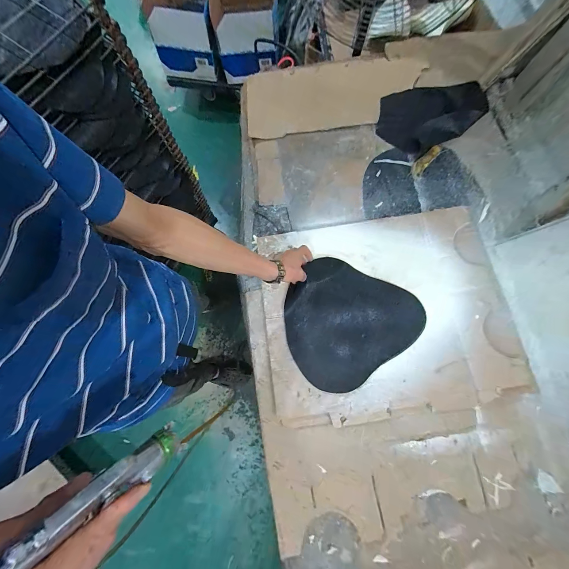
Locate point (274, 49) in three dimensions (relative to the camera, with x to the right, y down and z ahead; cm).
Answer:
(-5.5, -130.2, 136.8)

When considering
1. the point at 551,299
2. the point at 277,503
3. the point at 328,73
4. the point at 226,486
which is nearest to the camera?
the point at 277,503

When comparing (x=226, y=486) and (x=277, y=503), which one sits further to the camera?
(x=226, y=486)

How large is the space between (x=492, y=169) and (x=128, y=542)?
6.656 ft

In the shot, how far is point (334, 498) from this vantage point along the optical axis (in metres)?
0.55

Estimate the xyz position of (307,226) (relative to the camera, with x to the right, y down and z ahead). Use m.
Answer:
(0.068, -0.171, 0.723)

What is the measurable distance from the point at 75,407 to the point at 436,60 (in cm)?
123.5

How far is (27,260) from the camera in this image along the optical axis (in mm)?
197

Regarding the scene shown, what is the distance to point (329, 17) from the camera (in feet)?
4.27

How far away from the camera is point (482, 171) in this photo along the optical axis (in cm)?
80.7

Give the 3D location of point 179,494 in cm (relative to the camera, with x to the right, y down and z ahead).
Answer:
(-49.0, 98.2, 115.6)

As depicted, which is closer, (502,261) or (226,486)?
(502,261)

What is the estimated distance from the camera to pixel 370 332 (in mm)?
630

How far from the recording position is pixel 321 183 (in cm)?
74.3

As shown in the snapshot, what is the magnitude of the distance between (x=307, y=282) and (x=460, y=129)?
26.60 inches

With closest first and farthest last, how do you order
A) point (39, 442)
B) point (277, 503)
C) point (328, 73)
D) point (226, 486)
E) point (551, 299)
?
1. point (39, 442)
2. point (277, 503)
3. point (551, 299)
4. point (328, 73)
5. point (226, 486)

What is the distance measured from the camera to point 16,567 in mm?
156

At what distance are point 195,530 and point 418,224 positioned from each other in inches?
62.23

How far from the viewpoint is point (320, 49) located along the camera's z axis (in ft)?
4.08

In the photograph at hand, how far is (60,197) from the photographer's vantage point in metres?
0.21

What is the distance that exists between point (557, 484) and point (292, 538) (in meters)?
0.65

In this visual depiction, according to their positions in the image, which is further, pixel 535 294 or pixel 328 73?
pixel 328 73

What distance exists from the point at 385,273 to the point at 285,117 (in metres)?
0.67
